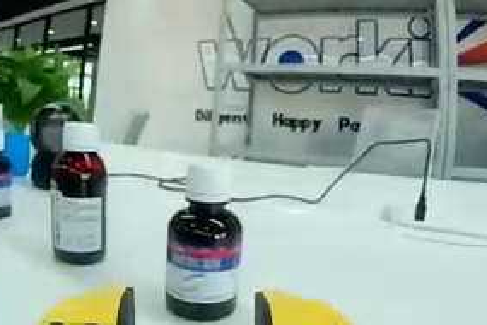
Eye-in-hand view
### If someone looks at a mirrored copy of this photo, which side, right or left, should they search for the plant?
Right

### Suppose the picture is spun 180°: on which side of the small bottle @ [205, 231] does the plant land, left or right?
Right

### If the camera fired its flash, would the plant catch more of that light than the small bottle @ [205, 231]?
No

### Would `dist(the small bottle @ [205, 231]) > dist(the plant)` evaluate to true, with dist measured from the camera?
No

